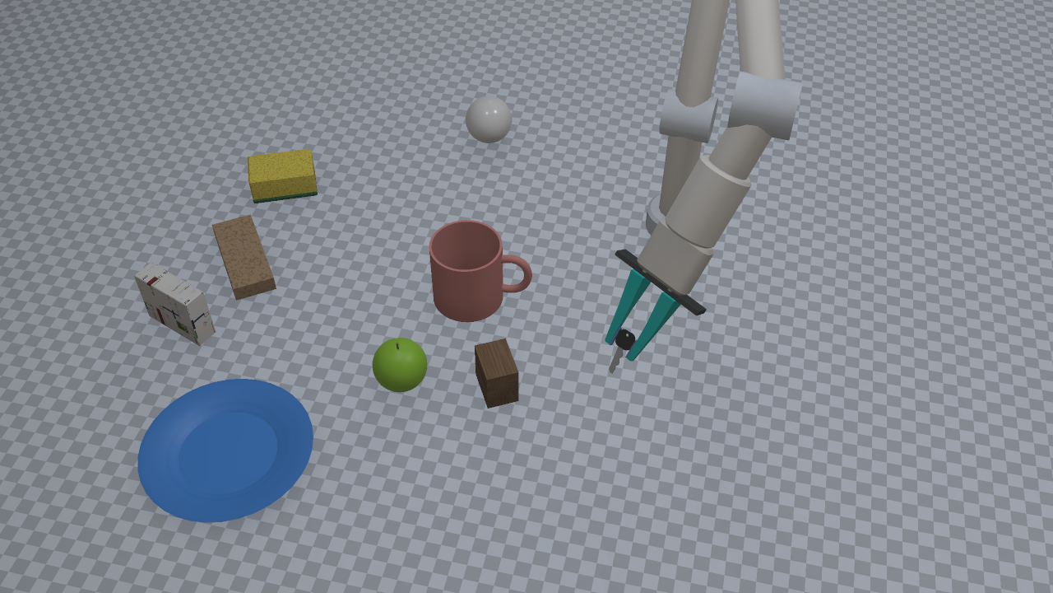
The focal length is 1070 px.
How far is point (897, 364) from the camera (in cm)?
127.2
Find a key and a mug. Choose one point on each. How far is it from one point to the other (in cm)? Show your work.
Key: at (622, 345), depth ≈ 113.2 cm
Mug: at (475, 285), depth ≈ 126.7 cm
Difference across the image ≈ 17.5 cm
Depth difference = 126.7 - 113.2 = 13.5 cm
Straight-line distance = √(difference across the image² + depth difference²) = √(17.5² + 13.5²) = 22.1 cm
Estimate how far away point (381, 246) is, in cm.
140.1
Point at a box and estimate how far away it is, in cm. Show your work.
Position in the image: (175, 303)
Edge pixels: (135, 279), (214, 326)
Apparent span = √((214 - 135)² + (326 - 279)²) = 92 px
True span ≈ 10.6 cm
Distance from the camera = focal length · true span / apparent span = 1070 · 10.6 / 92 = 123.3 cm
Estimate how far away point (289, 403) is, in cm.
121.2
